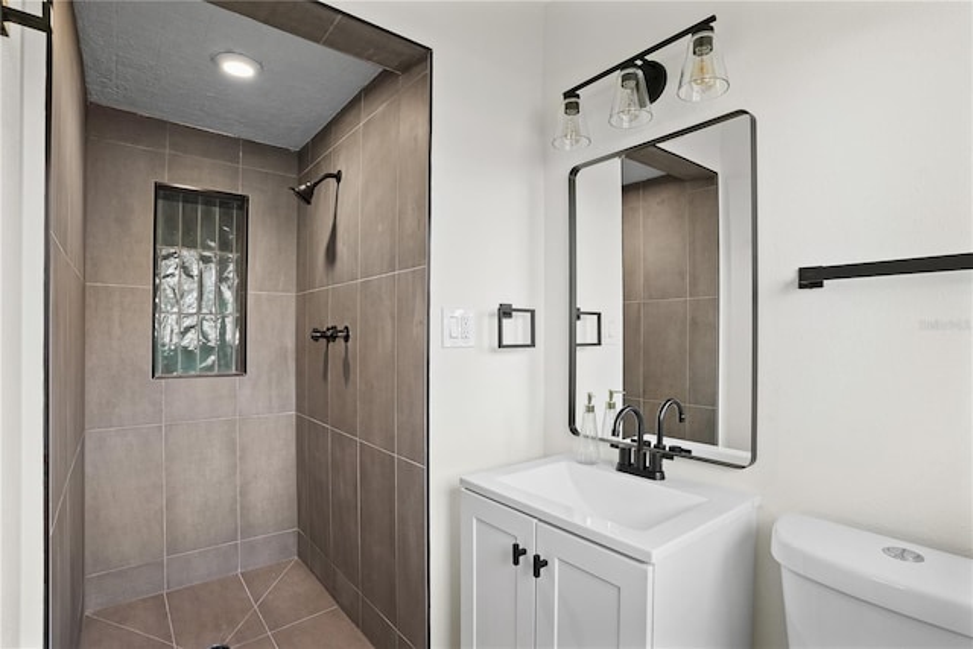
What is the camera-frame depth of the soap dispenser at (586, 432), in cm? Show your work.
Opposite edges: (588, 392), (588, 464)
Physical size across the view ≈ 23.4 cm
Size in the image = 464 - 392 = 72 px
Focal length ≈ 520 px
Depth = focal length × physical size / size in the image = 520 × 23.4 / 72 = 169.0 cm
